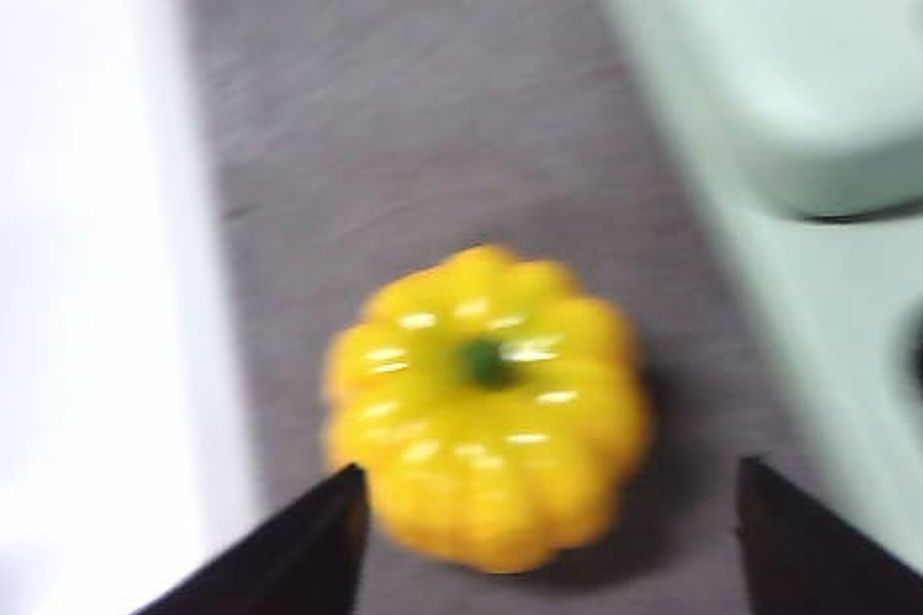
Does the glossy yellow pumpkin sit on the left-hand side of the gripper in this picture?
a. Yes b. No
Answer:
a
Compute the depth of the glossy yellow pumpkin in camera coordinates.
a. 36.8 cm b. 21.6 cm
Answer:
b
